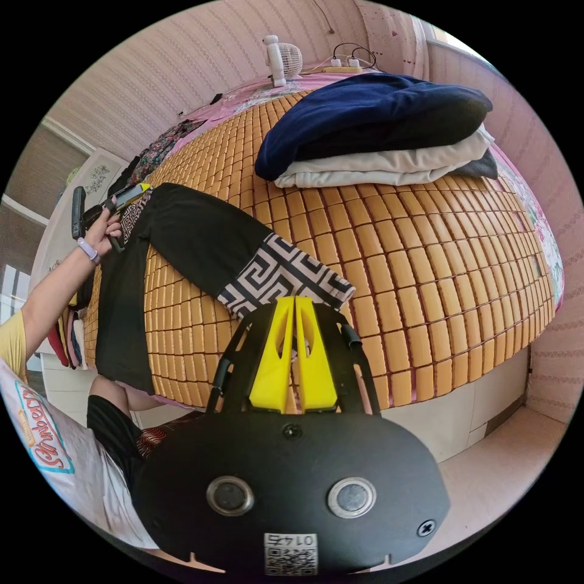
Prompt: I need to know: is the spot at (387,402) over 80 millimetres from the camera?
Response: Yes.

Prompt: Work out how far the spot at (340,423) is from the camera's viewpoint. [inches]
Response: About 1.8 inches from the camera.

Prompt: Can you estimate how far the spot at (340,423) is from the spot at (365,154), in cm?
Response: About 23.8 centimetres, straight-line.

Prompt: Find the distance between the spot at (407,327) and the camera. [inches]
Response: About 5.4 inches.

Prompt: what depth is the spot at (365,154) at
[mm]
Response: Its depth is about 145 millimetres.

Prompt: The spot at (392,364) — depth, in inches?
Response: 5.3 inches, roughly.

